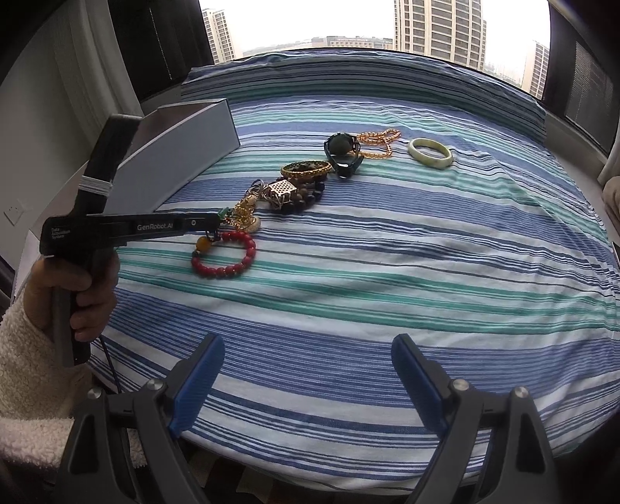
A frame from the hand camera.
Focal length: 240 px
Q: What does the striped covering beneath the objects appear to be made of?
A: Woven fabric
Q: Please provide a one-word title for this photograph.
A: Jewelry
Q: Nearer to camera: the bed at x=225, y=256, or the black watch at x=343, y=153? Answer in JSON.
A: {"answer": "bed"}
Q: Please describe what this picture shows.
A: A hand holds a black gripper device near a red beaded bracelet, with other bracelets, a black watch and an open box lying on a striped cloth before a window overlooking tall buildings.
